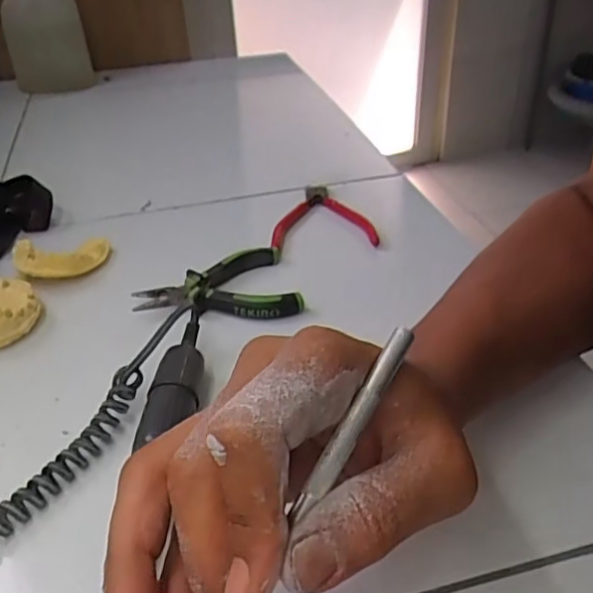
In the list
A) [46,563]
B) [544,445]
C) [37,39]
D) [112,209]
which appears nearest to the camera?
[46,563]

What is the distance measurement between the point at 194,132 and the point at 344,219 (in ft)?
1.59

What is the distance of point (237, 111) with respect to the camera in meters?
0.87

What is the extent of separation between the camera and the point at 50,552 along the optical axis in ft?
0.94

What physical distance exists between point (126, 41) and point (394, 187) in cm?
53.3

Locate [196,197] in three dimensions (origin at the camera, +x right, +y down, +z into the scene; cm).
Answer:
(-17.4, -17.2, 106.0)

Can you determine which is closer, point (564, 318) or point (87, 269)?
point (564, 318)

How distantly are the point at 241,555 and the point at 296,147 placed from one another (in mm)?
818

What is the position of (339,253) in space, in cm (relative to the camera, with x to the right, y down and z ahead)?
(3.7, -3.7, 51.4)

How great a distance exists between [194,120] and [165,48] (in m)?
0.12

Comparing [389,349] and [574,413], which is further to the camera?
[574,413]

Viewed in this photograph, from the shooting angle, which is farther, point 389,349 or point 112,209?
point 112,209

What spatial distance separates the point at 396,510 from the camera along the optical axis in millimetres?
188

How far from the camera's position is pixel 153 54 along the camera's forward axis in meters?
0.91

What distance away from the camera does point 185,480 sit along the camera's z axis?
0.613ft

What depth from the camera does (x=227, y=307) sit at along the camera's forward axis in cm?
42.1

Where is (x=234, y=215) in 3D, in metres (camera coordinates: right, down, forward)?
(-0.060, -0.078, 0.583)

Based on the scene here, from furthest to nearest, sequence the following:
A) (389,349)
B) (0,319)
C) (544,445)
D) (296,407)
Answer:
(0,319)
(544,445)
(389,349)
(296,407)

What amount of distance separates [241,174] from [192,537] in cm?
88.3

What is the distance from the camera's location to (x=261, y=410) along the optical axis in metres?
0.17

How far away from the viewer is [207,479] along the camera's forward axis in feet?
0.60

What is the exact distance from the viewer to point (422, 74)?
7.044 feet

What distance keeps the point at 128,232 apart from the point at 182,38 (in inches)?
18.11
